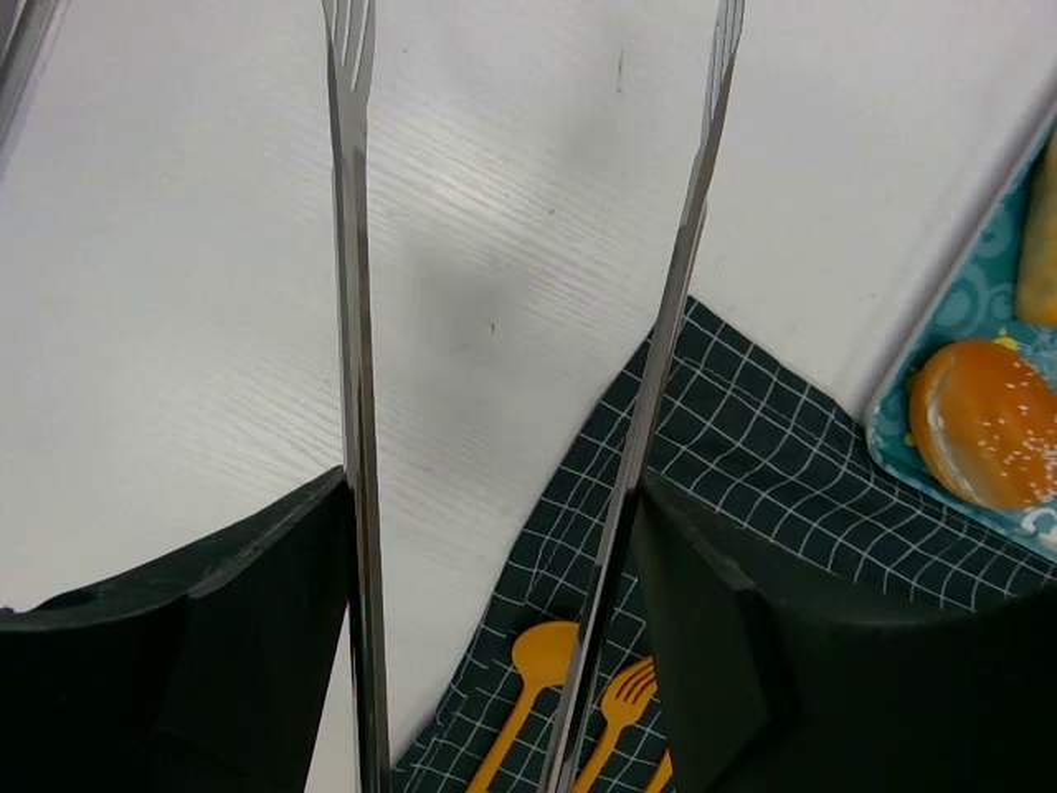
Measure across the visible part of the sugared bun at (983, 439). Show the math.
Real size ≈ 7.3 cm
Endpoints: (983, 341), (983, 506)
Size in the image = 506 - 341 = 165 px
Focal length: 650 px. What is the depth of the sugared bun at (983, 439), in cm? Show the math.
Distance = focal length · real size / size in the image = 650 · 7.3 / 165 = 28.8 cm
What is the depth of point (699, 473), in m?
0.30
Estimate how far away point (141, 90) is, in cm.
24.2
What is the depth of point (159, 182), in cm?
25.0
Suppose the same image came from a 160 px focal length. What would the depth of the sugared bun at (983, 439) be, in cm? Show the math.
Distance = focal length · real size / size in the image = 160 · 7.3 / 165 = 7.1 cm
